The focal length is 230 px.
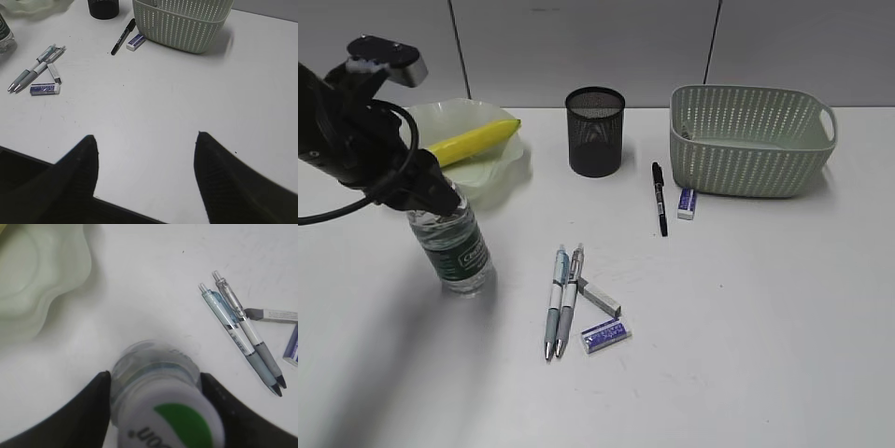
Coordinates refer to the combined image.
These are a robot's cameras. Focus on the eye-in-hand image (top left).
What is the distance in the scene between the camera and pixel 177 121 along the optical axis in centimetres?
40.2

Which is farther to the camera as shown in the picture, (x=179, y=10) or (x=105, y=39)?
(x=179, y=10)

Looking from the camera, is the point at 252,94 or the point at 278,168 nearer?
the point at 278,168

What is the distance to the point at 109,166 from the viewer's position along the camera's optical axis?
34.8 centimetres

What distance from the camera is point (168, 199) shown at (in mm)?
323

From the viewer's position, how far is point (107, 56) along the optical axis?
0.50 meters

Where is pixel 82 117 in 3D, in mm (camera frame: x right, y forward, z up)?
(-118, 400, -25)

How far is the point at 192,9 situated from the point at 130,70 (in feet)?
0.79

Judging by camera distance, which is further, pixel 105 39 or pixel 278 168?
pixel 105 39

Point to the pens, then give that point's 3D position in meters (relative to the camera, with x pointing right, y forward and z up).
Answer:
(33, 72), at (-0.226, 0.447, 0.060)

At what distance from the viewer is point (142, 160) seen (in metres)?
0.35

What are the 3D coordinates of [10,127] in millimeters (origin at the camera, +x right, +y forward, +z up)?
(-232, 382, -41)

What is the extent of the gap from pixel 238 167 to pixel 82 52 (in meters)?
0.47

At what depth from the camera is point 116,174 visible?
13.43 inches

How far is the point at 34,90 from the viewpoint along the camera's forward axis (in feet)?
1.37

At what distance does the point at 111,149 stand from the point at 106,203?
0.260 feet

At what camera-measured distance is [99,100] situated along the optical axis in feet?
1.39

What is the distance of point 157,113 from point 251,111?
174 mm
